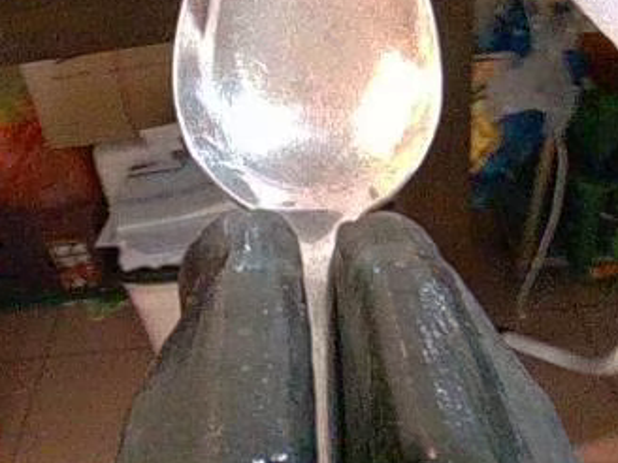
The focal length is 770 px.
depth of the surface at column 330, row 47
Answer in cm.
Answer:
11.6 cm
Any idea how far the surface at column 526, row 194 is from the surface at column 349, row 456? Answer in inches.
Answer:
41.4 in
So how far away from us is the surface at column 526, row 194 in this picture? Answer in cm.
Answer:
108.0 cm
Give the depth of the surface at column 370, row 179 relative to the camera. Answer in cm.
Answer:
11.4 cm
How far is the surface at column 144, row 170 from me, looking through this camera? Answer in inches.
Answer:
44.8 in
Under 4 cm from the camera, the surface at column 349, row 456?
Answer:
no
